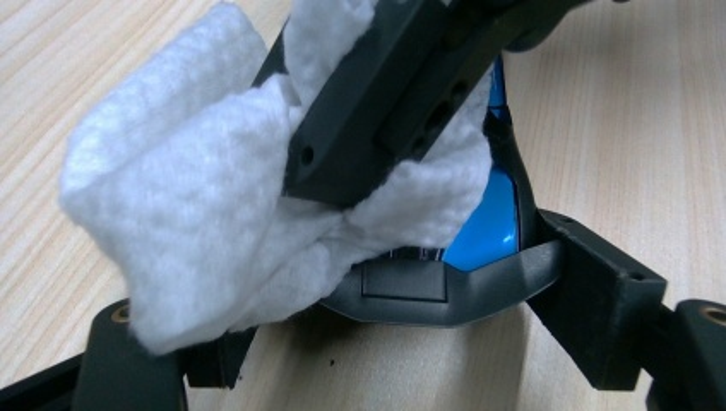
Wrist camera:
What depth does the camera see the point at (x=608, y=302) at? (in mm) Answer: roughly 64 millimetres
Which is the closer of the two, the point at (x=660, y=134) or the wipe at (x=189, y=213)? Answer: the wipe at (x=189, y=213)
Tell me which of the point at (x=434, y=178) and the point at (x=533, y=110) is more distant from the lens. Answer: the point at (x=533, y=110)
Depth-wise, which is further back, the point at (x=446, y=134) or the point at (x=291, y=384)? Answer: the point at (x=291, y=384)
From the camera, how far is the point at (x=17, y=151)? (in mm) Answer: roughly 123 millimetres
